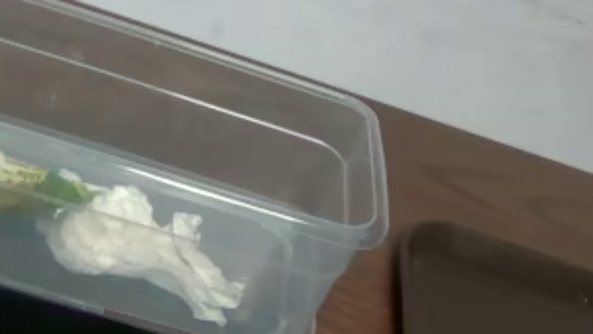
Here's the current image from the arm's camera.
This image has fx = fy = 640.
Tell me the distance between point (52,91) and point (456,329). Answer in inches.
11.6 inches

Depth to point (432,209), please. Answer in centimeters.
51.7 centimeters

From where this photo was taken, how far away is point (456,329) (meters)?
0.400 meters

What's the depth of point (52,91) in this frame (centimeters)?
40.0 centimeters

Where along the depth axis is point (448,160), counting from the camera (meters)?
0.590 meters

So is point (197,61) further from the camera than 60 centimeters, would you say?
nope

